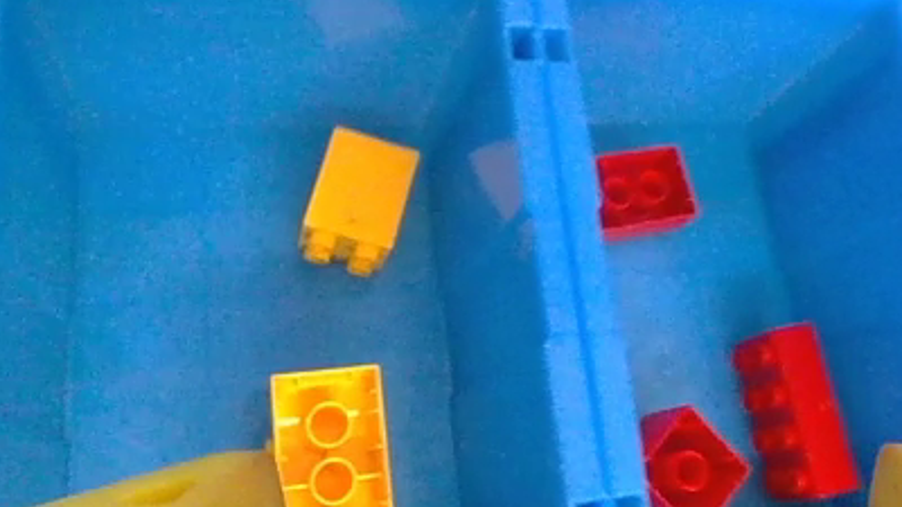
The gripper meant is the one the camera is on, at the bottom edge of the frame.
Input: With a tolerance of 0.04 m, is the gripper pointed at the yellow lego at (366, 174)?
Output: No.
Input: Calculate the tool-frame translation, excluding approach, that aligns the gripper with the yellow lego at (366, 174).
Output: Left: 0.073 m, then down: 0.066 m.
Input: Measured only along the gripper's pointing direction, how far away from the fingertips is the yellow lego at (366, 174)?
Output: 0.212 m.
